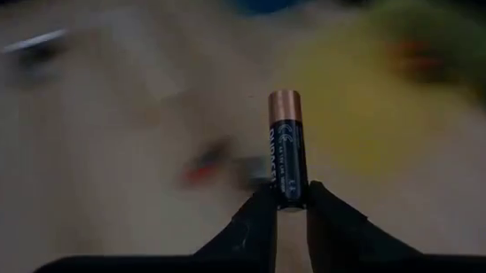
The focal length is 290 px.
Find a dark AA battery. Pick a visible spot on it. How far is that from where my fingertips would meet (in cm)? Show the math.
Where the fingertips would meet: pixel (290, 194), depth ≈ 10.9 cm
Dark AA battery: pixel (288, 164), depth ≈ 9.7 cm
Ahead = object depth - fingertip depth = 9.7 - 10.9 = -1.2 cm
Right of the fingertips ≈ -0.2 cm
Down from the fingertips ≈ -1.2 cm
Total distance = sqrt(ahead^2 + right^2 + down^2) = sqrt((-1.2)^2 + (-0.2)^2 + (-1.2)^2) = 1.7 cm
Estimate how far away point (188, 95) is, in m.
0.302
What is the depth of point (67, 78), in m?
0.318
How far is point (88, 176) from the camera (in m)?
0.251
